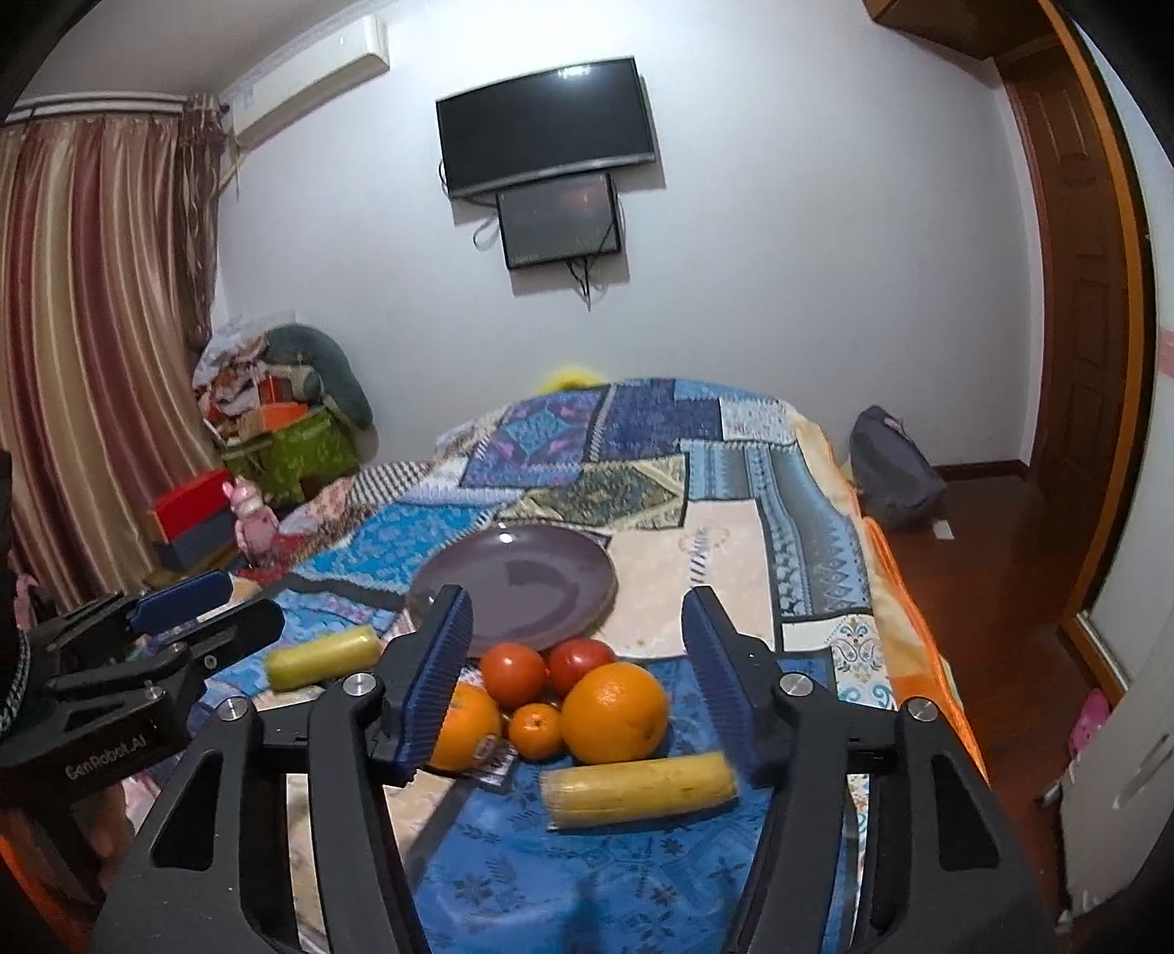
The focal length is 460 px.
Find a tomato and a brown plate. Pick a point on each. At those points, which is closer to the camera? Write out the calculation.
Tomato: pixel (572, 657), depth ≈ 29.3 cm
Brown plate: pixel (540, 584), depth ≈ 42.2 cm
Depths: 29.3 < 42.2
Closer: tomato
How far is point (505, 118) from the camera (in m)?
1.158
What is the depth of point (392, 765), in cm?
6.1
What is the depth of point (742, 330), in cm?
144.1
